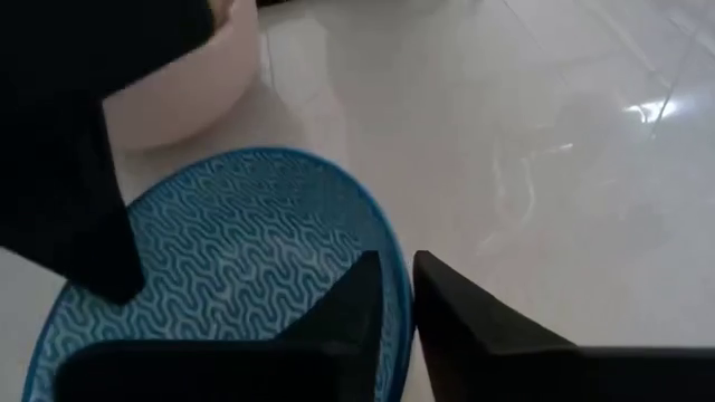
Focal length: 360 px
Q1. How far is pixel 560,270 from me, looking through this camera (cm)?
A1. Somewhere near 19.5 centimetres.

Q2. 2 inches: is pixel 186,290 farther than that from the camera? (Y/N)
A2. Y

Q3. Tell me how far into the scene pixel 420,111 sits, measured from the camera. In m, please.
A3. It's roughly 0.262 metres from the lens.

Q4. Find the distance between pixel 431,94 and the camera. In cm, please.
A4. Roughly 26.9 centimetres.

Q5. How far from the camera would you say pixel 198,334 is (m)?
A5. 0.119 metres, roughly.

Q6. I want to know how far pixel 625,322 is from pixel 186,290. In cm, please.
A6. Around 20.1 centimetres.

